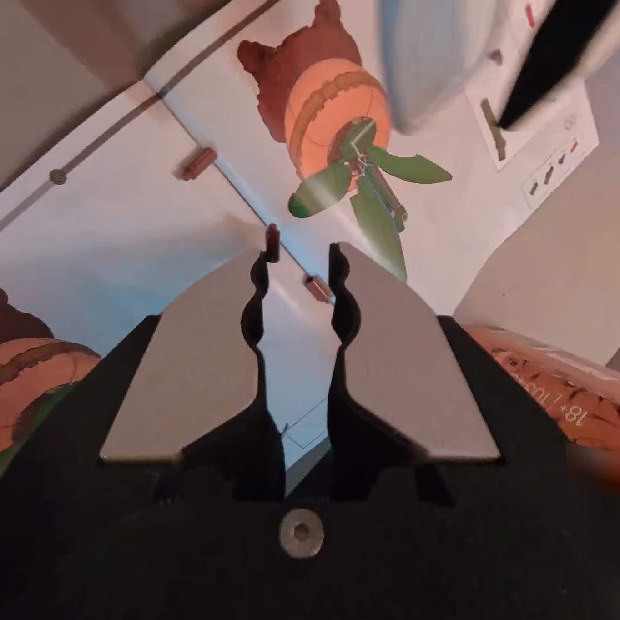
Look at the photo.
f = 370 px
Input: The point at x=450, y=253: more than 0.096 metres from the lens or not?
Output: yes
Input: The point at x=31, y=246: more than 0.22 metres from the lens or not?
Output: no
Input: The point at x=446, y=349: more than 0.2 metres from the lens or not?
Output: no
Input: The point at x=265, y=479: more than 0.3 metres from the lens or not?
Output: no
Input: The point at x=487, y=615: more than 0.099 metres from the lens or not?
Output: no
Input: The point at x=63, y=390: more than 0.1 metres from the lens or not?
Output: yes
